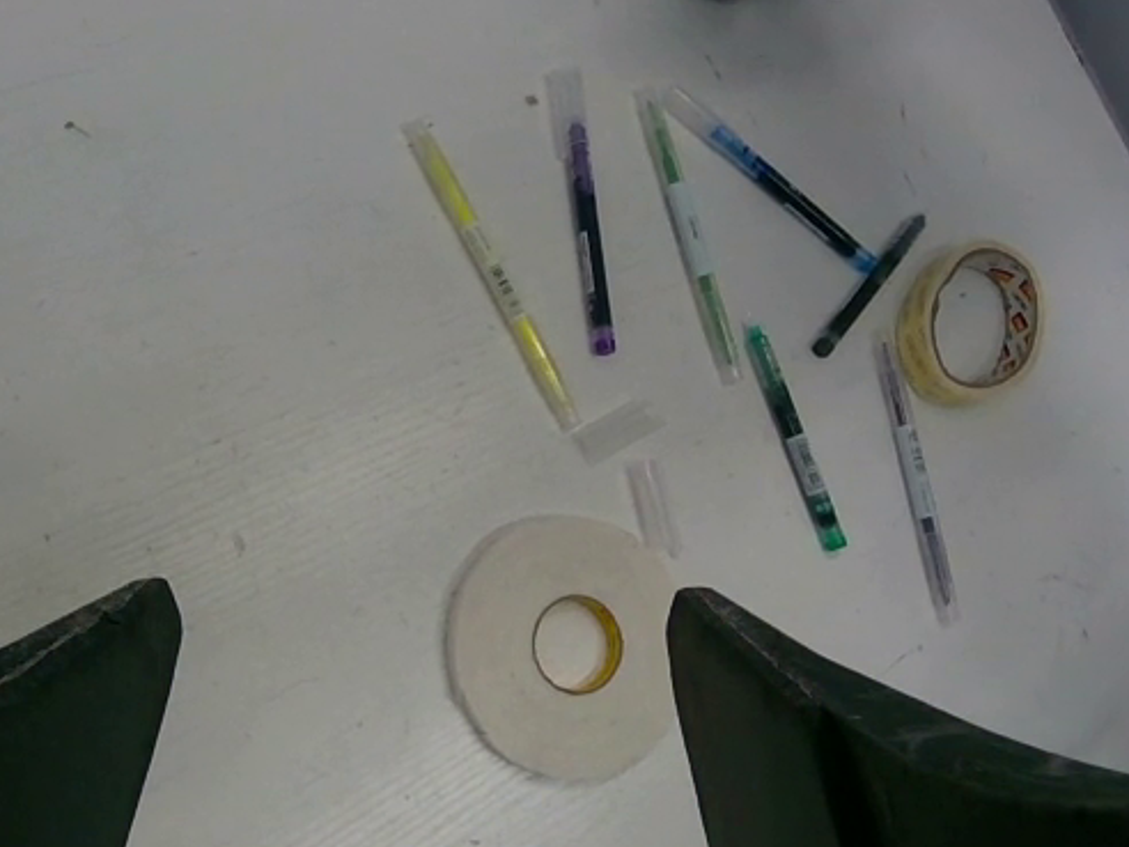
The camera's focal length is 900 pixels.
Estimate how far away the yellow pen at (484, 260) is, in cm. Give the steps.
Actual size: about 15.6 cm
Endpoints: (412, 123), (573, 427)
Size in pixels = sqrt((573 - 412)^2 + (427 - 123)^2) = 344 px
Distance = focal length * actual size / size in pixels = 900 * 15.6 / 344 = 40.8 cm
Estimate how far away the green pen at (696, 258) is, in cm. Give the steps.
Actual size: about 15.6 cm
Endpoints: (645, 87), (733, 382)
Size in pixels = sqrt((733 - 645)^2 + (382 - 87)^2) = 308 px
Distance = focal length * actual size / size in pixels = 900 * 15.6 / 308 = 45.6 cm
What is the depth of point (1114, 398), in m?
0.52
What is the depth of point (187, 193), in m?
0.37
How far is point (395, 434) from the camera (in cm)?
37.9
